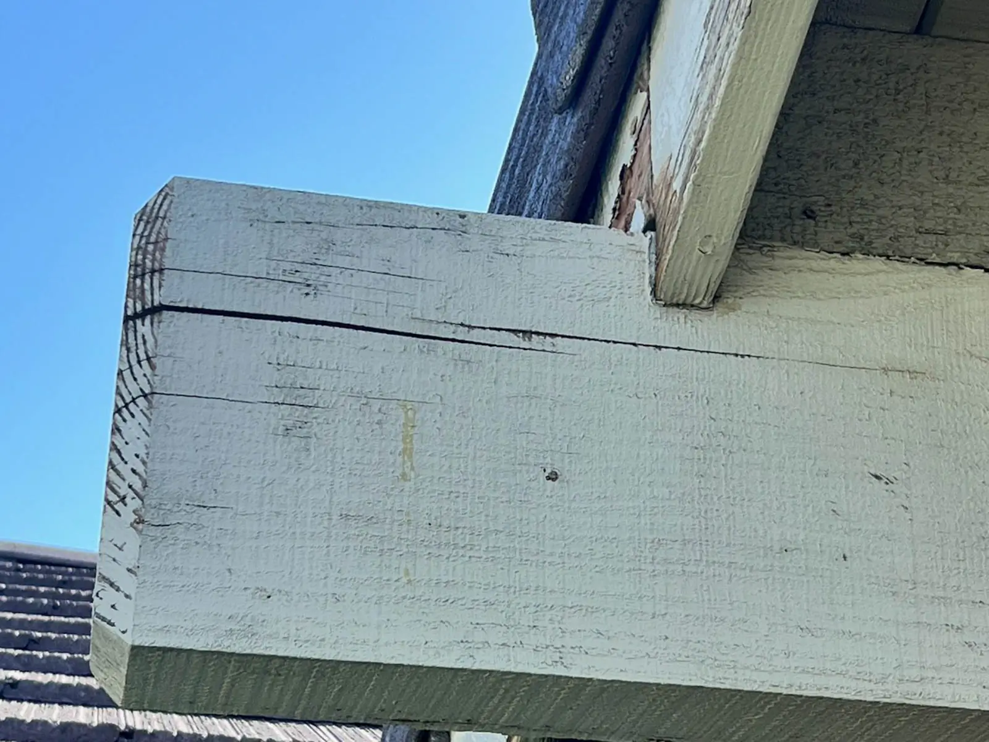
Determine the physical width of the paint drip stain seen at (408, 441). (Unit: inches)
Looks like 0.3 inches.

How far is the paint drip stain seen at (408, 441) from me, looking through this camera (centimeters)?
Roughly 108.2 centimeters from the viewpoint.

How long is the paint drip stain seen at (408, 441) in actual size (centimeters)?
4.8 centimeters.

